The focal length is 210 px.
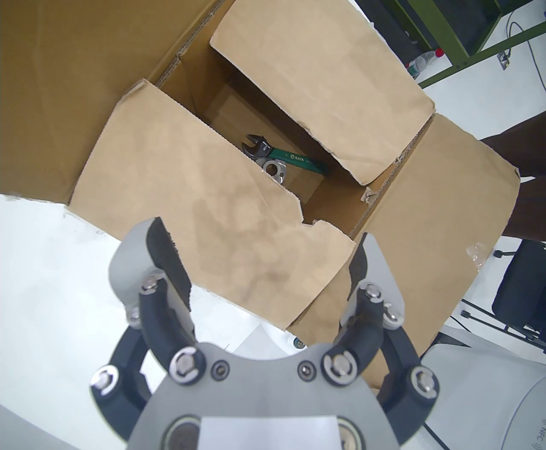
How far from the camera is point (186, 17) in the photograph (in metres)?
0.148

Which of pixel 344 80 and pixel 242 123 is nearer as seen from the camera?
pixel 344 80

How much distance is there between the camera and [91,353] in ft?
1.065

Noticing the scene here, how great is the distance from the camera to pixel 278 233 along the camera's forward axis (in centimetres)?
18.9

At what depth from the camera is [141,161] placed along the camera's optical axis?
6.53 inches

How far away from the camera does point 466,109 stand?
3.959ft

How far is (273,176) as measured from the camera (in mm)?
323

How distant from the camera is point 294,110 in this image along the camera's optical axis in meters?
0.208

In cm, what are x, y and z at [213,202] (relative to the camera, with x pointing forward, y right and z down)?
(17.9, -4.6, -2.2)

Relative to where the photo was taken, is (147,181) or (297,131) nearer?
(147,181)

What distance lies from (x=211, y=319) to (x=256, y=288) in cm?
21.7

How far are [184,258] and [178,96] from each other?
0.165 m

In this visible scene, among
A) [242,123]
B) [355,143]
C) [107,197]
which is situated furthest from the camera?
[242,123]

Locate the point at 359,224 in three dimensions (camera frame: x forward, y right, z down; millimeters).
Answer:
(221, 102, -3)

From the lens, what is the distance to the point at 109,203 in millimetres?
167

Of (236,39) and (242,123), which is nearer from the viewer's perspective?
(236,39)

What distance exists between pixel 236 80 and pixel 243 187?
236mm

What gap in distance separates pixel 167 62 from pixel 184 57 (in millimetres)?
16

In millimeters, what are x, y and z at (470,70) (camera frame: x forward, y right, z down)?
(1188, 1360, -1041)

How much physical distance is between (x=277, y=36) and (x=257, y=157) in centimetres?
15.6

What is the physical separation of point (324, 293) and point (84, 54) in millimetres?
266

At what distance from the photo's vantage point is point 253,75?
19.3cm

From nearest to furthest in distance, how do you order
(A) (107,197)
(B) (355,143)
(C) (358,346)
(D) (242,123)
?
(C) (358,346) < (A) (107,197) < (B) (355,143) < (D) (242,123)
